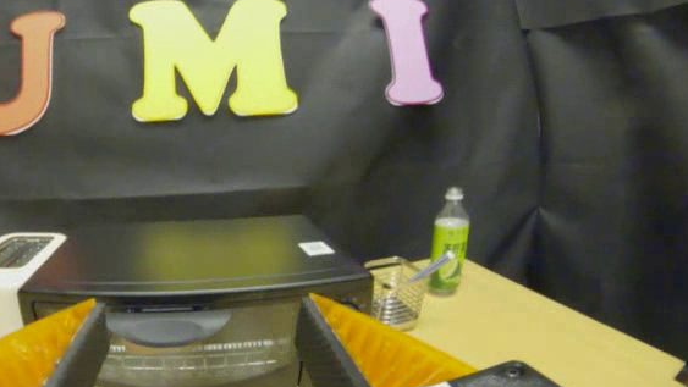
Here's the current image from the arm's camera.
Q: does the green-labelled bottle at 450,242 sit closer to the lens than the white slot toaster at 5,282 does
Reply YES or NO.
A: NO
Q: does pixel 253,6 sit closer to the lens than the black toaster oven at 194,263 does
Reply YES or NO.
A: NO
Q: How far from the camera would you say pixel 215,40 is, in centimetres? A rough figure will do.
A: 72
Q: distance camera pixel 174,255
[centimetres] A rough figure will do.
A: 38
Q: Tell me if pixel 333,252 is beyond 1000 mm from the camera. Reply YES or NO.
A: NO
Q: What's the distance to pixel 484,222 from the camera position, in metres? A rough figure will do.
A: 0.98
